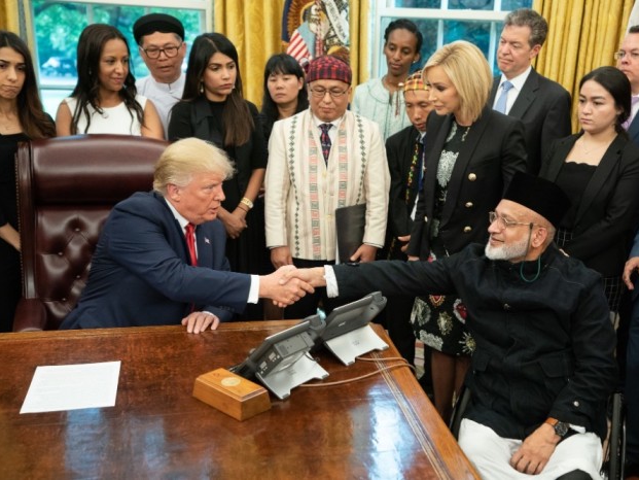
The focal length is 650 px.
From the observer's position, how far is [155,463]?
137 centimetres

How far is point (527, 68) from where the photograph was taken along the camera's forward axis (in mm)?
3423

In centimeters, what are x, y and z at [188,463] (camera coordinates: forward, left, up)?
(137, 27, -47)

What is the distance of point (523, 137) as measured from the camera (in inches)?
103

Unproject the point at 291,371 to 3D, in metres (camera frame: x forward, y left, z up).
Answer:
(1.75, 0.07, -0.35)

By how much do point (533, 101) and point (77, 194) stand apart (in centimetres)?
222

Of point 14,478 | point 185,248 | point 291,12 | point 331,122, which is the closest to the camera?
point 14,478

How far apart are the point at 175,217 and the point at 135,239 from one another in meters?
0.17

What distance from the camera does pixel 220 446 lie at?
144cm

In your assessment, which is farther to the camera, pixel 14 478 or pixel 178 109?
pixel 178 109

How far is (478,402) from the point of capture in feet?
6.85

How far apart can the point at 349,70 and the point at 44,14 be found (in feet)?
8.43

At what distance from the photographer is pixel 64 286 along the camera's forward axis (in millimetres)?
2467

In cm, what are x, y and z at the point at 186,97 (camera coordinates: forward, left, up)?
(312, 63, 68)

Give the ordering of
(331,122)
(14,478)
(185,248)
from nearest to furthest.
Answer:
(14,478)
(185,248)
(331,122)

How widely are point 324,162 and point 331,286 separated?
2.82 feet

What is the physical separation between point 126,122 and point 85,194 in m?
0.71

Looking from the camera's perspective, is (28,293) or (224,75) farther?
(224,75)

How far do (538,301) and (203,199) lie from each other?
3.76 ft

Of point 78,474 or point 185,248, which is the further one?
point 185,248

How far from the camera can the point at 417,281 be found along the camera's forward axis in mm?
2264

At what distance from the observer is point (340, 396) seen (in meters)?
1.70

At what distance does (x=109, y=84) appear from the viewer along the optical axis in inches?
120
